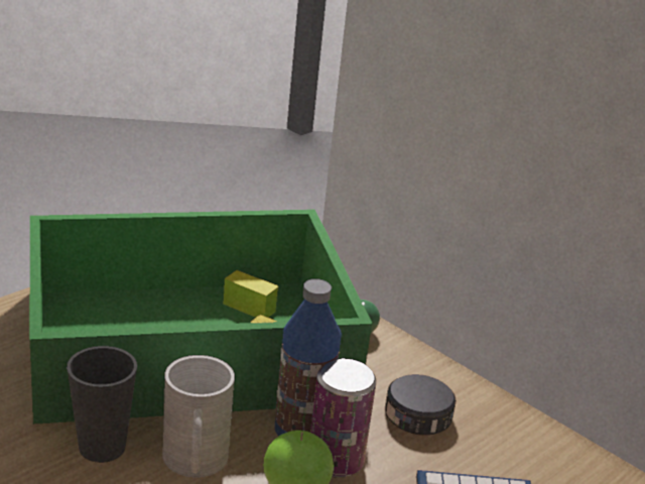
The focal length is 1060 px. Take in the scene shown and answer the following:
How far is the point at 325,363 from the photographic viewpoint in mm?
1196

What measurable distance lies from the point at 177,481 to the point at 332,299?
0.345 meters

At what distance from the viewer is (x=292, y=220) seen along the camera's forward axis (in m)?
1.513

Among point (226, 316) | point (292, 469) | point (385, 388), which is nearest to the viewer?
point (292, 469)

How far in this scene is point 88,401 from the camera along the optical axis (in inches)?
44.67

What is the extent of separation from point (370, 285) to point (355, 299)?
59.3cm

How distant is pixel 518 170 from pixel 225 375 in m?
0.641

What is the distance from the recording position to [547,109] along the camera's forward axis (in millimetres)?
1544

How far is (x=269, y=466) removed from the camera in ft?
3.743

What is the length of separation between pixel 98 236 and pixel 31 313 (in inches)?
9.90

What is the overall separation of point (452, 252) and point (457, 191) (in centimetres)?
10.8

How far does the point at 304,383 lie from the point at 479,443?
23.9 centimetres

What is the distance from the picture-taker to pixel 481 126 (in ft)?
5.368

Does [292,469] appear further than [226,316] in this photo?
No

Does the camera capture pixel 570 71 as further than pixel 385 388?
Yes

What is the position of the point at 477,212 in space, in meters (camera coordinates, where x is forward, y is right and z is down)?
(1.689, 0.245, -0.047)

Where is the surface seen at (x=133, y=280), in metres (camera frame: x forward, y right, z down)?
(1.500, -0.269, 0.055)

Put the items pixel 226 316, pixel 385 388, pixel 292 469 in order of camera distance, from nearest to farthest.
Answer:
pixel 292 469 < pixel 385 388 < pixel 226 316

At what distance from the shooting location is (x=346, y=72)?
1.803m

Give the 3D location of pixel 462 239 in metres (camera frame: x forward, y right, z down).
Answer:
(1.727, 0.226, -0.004)

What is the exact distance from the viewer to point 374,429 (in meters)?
1.290

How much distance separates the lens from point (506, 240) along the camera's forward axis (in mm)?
1664
